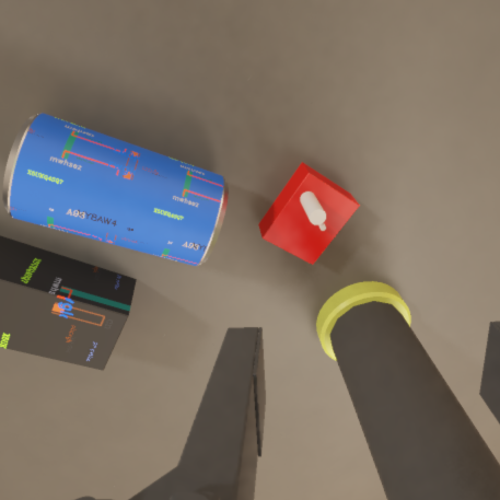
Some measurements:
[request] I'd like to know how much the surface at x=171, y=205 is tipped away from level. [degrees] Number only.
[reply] 29
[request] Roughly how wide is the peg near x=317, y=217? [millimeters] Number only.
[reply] 12
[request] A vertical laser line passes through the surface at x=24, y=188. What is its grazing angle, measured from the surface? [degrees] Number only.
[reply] 88
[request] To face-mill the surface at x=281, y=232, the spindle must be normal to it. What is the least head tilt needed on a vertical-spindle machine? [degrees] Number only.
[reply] 0
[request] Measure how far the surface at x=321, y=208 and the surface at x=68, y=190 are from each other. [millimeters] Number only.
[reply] 154
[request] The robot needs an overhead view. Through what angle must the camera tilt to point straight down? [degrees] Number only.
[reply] 31
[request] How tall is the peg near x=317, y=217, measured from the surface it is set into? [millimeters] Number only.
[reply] 32
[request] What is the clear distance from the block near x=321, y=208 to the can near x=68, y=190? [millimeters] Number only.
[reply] 40
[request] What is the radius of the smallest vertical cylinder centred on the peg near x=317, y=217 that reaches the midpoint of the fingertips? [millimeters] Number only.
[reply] 53
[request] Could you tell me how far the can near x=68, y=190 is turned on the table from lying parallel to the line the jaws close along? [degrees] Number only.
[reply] 26
